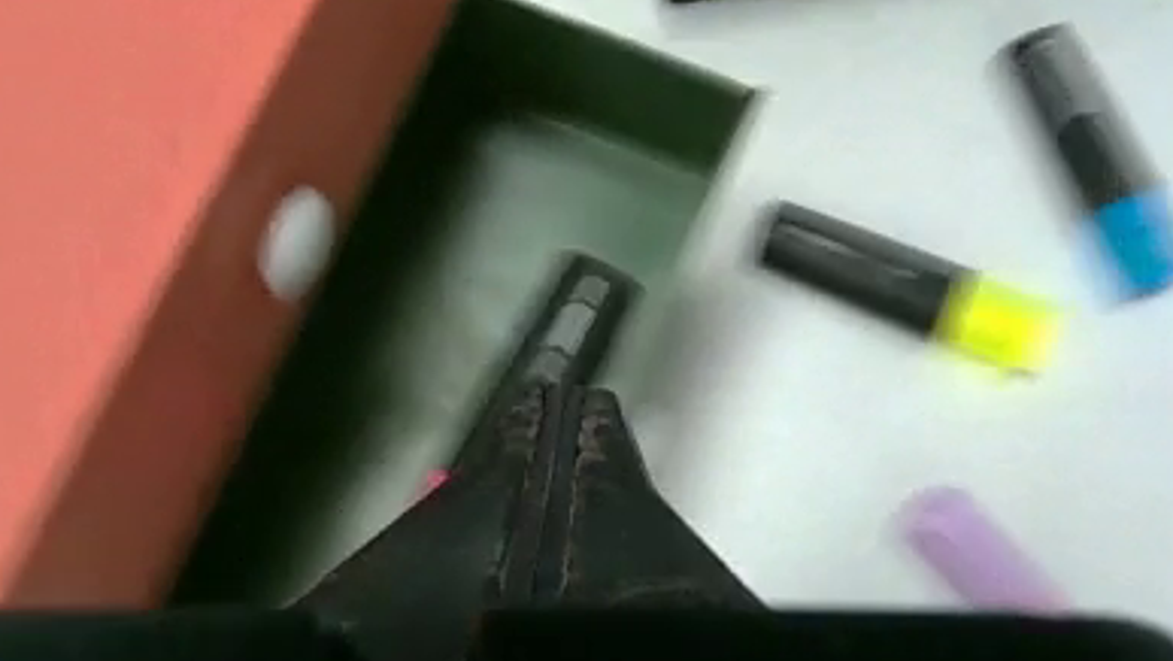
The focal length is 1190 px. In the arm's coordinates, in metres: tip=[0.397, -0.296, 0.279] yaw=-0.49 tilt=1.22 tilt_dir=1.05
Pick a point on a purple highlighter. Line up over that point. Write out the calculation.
Purple highlighter: pixel (986, 571)
Going straight down, the gripper lands at: (531, 587)
Error right in the image ≈ 0.155 m
Error up in the image ≈ 0.005 m
Image right, in the arm's axes = (cos(yaw), sin(yaw)) = (cos(-0.49), sin(-0.49)) = (0.882, -0.471)
Image up, in the arm's axes = (-sin(yaw), cos(yaw)) = (0.471, 0.882)
Move = error right × image right + error up × image up = 0.155 × (0.882, -0.471) + 0.005 × (0.471, 0.882) = (0.139, -0.069) m
New position = tip + move = (0.397, -0.296) + (0.139, -0.069) = (0.536, -0.365) m
Distance to move = √(0.139² + (-0.069)²) = 0.155 m
Lined up before moving (within 0.02 m)? 0.155 ≥ 0.02, so no
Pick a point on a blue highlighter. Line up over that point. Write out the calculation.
Blue highlighter: pixel (1135, 225)
Going straight down, the gripper lands at: (531, 587)
Error right in the image ≈ 0.216 m
Error up in the image ≈ 0.128 m
Image right, in the arm's axes = (cos(yaw), sin(yaw)) = (cos(-0.49), sin(-0.49)) = (0.882, -0.471)
Image up, in the arm's axes = (-sin(yaw), cos(yaw)) = (0.471, 0.882)
Move = error right × image right + error up × image up = 0.216 × (0.882, -0.471) + 0.128 × (0.471, 0.882) = (0.251, 0.011) m
New position = tip + move = (0.397, -0.296) + (0.251, 0.011) = (0.648, -0.285) m
Distance to move = √(0.251² + 0.011²) = 0.251 m
Lined up before moving (within 0.02 m)? 0.251 ≥ 0.02, so no
